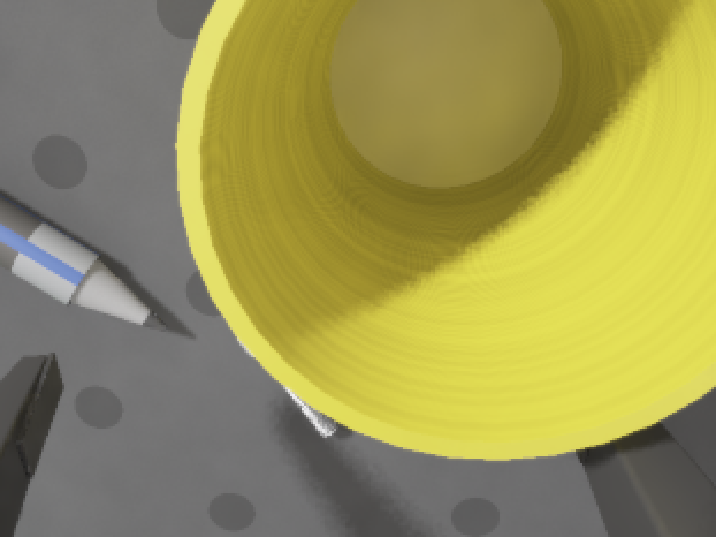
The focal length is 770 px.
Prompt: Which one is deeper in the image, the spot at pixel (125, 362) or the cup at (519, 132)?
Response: the spot at pixel (125, 362)

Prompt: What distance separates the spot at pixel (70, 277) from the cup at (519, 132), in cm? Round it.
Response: 12 centimetres

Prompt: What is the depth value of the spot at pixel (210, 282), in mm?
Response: 106 millimetres

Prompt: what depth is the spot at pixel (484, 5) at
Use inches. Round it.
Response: 7 inches

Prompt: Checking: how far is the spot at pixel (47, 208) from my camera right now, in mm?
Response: 199 millimetres

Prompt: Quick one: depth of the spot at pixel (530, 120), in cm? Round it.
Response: 18 centimetres

